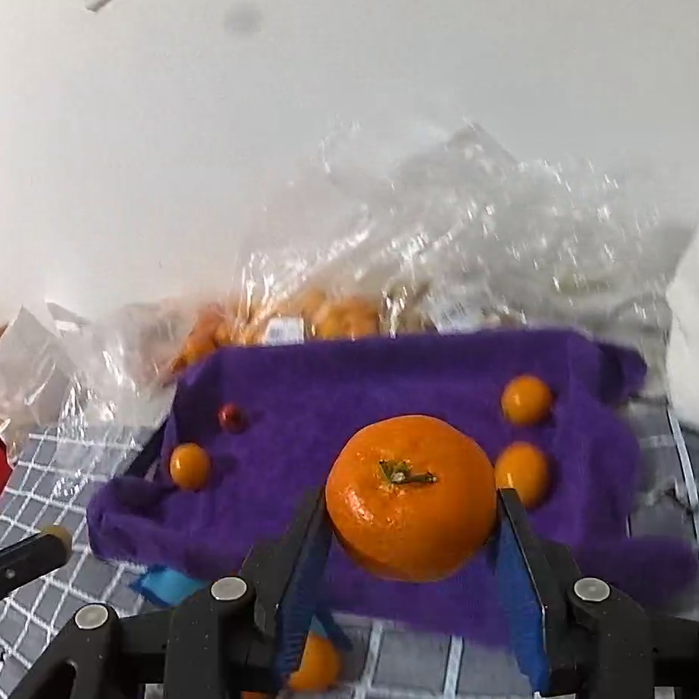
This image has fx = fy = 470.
Give your best guess for how wide the orange @ (410, 496) is. In mm, please. A rough figure will do. Around 39mm
From this vantage point, how far off is the orange @ (410, 496), in mm? A rough figure will do. Around 100mm
